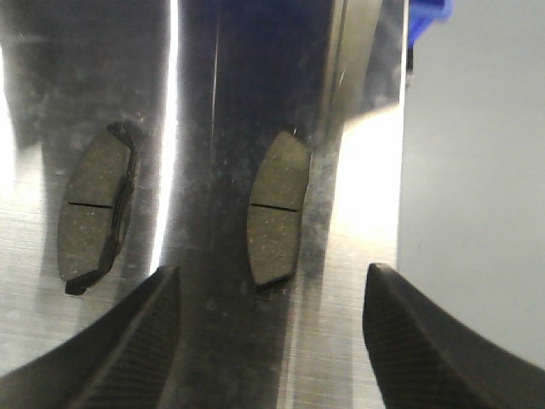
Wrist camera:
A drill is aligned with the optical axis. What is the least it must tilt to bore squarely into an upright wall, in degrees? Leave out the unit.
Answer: 76
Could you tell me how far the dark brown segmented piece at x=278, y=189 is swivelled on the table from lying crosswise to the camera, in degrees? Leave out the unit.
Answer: 81
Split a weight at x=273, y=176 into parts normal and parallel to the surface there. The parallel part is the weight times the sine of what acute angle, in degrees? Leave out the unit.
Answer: 3
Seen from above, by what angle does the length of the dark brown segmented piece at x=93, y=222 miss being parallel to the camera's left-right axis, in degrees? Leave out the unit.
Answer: 86
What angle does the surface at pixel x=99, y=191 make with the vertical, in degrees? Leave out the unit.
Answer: 86
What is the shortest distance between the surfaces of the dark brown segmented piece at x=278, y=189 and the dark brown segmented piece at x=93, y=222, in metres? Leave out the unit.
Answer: 0.079
